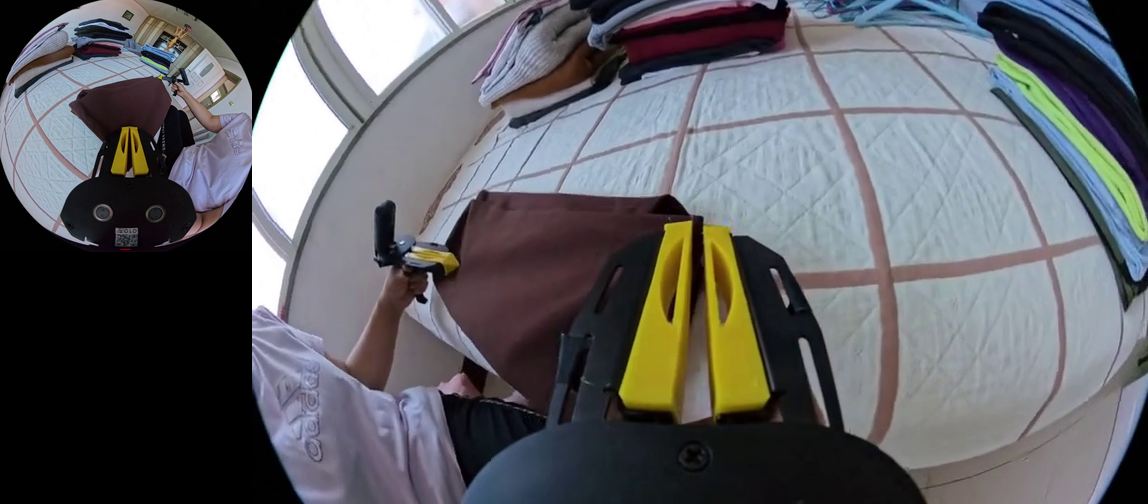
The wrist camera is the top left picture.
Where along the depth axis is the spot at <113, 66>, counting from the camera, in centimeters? 36.7 cm.
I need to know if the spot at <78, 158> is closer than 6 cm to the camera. No.
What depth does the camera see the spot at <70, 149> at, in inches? 5.3 in.
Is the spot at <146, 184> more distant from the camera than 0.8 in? Yes.
